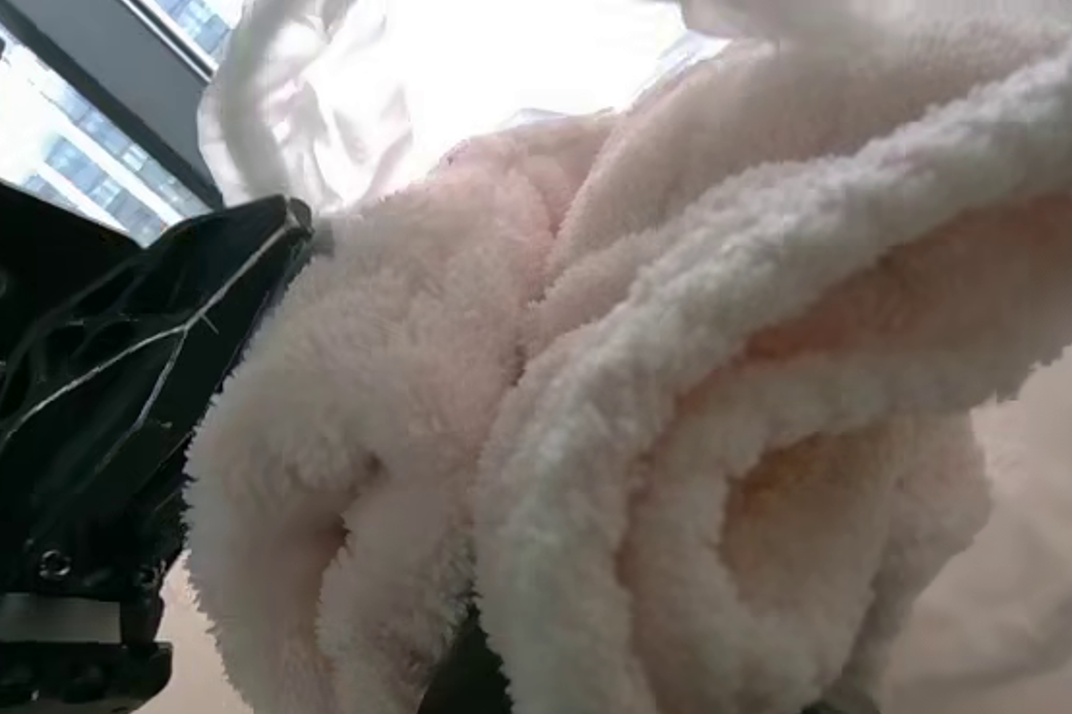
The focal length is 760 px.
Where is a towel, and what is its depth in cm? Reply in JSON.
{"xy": [637, 380], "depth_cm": 5.4}
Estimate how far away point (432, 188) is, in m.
0.081
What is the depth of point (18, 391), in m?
0.095
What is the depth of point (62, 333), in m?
0.090
